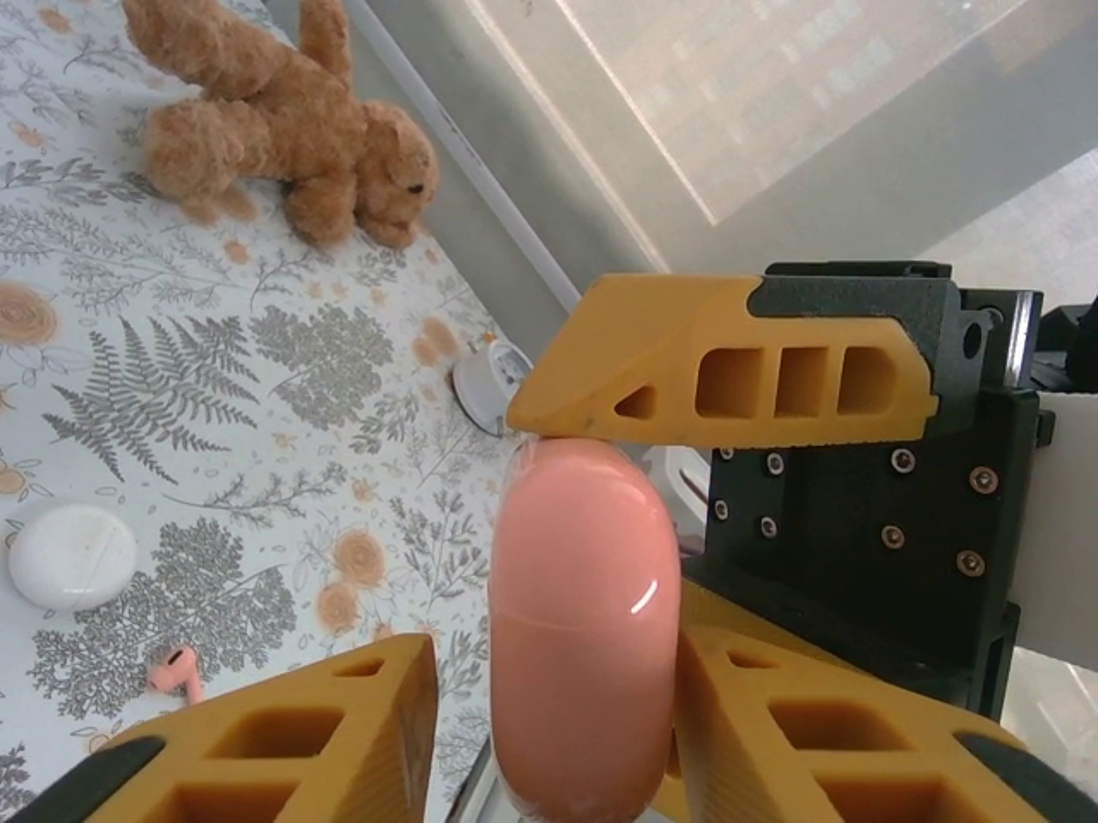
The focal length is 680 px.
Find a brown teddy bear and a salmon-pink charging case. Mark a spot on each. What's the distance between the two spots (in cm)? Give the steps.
Brown teddy bear: pixel (280, 115), depth ≈ 53.2 cm
Salmon-pink charging case: pixel (585, 587), depth ≈ 6.6 cm
Offset across the image ≈ 33.0 cm
Depth offset = 53.2 - 6.6 = 46.6 cm
Straight-line distance = √(offset across the image² + depth offset²) = √(33.0² + 46.6²) = 57.1 cm
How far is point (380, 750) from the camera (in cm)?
6.6
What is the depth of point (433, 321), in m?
0.675
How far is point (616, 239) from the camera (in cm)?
82.5
